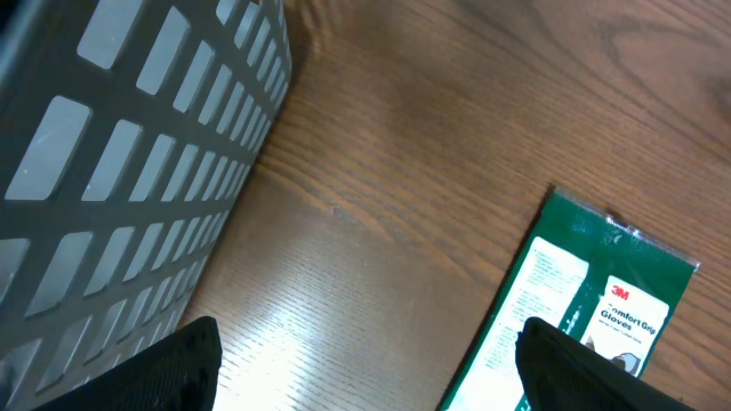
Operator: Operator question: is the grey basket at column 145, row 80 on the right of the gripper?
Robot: No
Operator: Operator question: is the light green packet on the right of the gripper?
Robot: Yes
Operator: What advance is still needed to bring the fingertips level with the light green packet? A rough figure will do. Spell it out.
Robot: Eighteen centimetres
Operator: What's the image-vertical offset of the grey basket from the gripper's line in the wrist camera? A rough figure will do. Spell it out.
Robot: Six centimetres up
